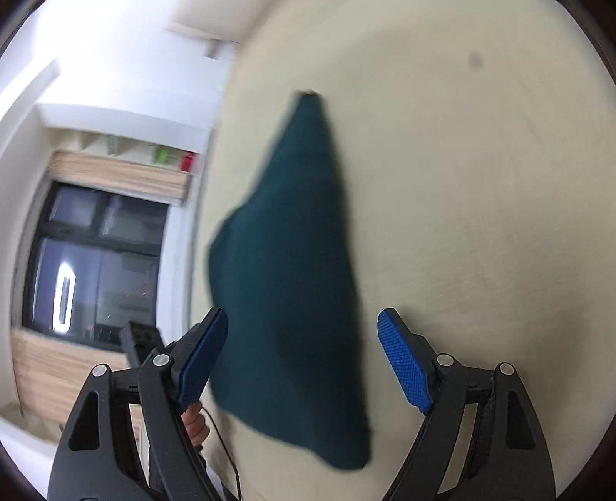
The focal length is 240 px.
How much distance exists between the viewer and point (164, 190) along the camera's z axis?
2142mm

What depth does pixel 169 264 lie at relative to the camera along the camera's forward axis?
7.441 ft

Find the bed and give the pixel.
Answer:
(481, 193)

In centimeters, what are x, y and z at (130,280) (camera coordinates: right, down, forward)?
(-190.2, 32.8, 211.4)

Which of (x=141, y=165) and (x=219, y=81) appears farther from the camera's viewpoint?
(x=141, y=165)

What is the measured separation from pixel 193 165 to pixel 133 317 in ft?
5.760

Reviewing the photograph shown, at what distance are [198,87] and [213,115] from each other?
0.289 m

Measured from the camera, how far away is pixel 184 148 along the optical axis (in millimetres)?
1603

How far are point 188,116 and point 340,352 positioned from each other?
2145 mm

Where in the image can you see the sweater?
[293,278]

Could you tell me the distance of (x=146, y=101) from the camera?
1.385 m

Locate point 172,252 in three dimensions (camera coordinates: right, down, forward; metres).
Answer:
(-1.409, 0.021, 2.293)

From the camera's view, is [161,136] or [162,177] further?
[162,177]

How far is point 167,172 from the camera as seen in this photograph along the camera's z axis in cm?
212.6

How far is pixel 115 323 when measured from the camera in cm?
196.6

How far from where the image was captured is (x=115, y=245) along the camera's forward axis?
6.712 feet

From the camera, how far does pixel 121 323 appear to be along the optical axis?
200.7 centimetres

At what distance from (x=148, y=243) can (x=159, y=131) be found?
4.204ft

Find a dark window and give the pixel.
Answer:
(96, 266)
